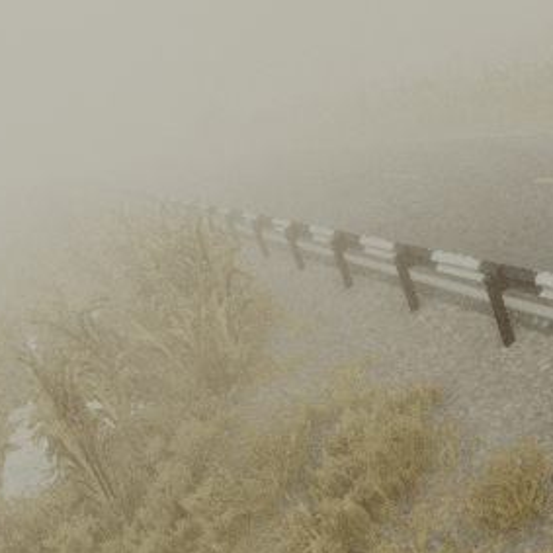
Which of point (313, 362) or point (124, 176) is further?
point (124, 176)

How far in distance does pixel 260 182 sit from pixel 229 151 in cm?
2016

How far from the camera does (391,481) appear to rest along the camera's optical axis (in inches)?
217

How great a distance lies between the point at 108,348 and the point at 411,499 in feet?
18.1

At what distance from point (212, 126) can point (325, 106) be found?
2116cm

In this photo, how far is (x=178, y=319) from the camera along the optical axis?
9368 millimetres

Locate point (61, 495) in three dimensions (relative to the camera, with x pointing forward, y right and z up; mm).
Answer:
(7274, -2031, -2106)

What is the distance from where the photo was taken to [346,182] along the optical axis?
17.6 meters

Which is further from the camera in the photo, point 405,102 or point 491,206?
point 405,102

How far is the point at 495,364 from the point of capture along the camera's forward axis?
6.75 m

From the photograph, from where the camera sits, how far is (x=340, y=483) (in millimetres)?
6042

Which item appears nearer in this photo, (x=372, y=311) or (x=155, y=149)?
(x=372, y=311)

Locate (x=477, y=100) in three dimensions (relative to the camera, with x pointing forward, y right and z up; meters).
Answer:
(21.65, 7.41, 6.53)

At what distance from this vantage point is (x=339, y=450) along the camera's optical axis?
255 inches

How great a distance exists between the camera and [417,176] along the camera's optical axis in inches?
594

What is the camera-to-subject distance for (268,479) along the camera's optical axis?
641 centimetres

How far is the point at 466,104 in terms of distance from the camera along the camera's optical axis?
2185cm

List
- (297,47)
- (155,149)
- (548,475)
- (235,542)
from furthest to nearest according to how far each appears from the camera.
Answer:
(155,149), (297,47), (235,542), (548,475)

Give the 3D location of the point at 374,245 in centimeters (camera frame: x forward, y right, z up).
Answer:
(951, 152, 50)

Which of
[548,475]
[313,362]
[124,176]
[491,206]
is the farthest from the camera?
[124,176]
